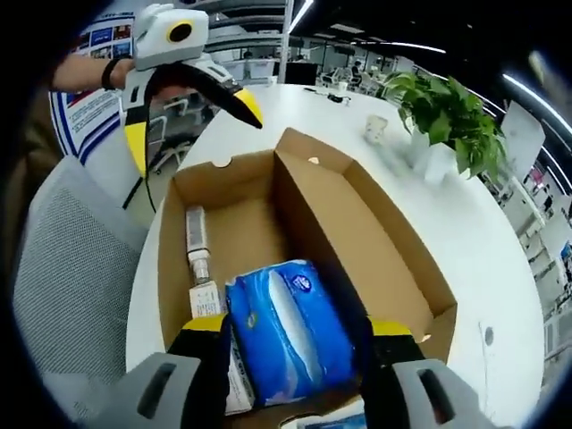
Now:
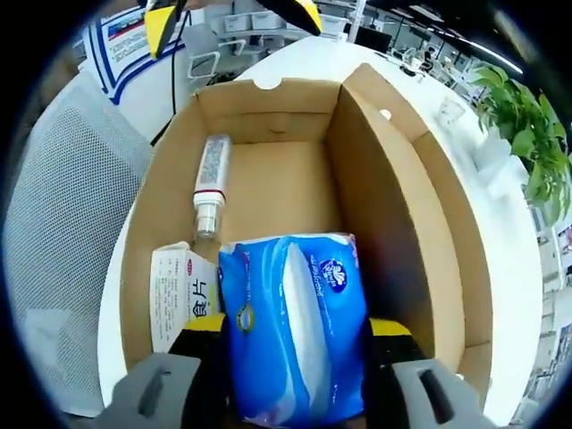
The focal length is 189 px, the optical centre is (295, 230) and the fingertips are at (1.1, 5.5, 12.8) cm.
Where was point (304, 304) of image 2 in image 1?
[286, 303]
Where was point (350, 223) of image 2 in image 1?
[305, 251]
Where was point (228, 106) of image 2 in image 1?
[197, 184]
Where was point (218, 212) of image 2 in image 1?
[208, 263]
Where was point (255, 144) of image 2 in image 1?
[221, 207]
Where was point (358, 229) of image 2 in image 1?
[310, 253]
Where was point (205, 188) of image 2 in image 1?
[194, 248]
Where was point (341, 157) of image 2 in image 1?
[286, 206]
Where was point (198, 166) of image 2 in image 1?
[186, 233]
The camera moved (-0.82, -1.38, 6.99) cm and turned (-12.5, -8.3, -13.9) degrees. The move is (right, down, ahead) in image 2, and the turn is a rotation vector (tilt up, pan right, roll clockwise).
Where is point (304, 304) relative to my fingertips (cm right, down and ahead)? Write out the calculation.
Same point in image 1: (286, 303)
Lens distortion: small
Corrected for the turn = (286, 303) rotated by (12.5, 8.3, 13.9) degrees = (302, 258)
Disparity in y = 258 - 304 = -46 px
Pixels from centre = 258 - 230 = 28 px
Depth = (focal length * move down - pixels from centre * move ahead) / disparity = (189 * (-1.38) - 28 * 6.99) / (-46) = (-260.82 - 195.72) / (-46) = -456.54 / (-46) = 9.9 cm
Right of the camera ≈ 0.5 cm
Down from the camera ≈ 4.1 cm
Offset = (right, down, depth) - fingertips = (0.5, 4.1, 9.9) - (1.1, 5.5, 12.8) = (-0.6, -1.4, -2.9) cm
Between the fingers? maybe
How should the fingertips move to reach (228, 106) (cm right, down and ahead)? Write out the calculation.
Same point in image 1: (197, 184)
Lens distortion: too large to triangulate
Depth ≈ 15.8 cm
Right of the camera ≈ -7.0 cm
Down from the camera ≈ -13.0 cm
Offset = (right, down, depth) - fingertips = (-7.0, -13.0, 15.8) - (1.1, 5.5, 12.8) = (-8.1, -18.5, 3.0) cm
Between the fingers? no
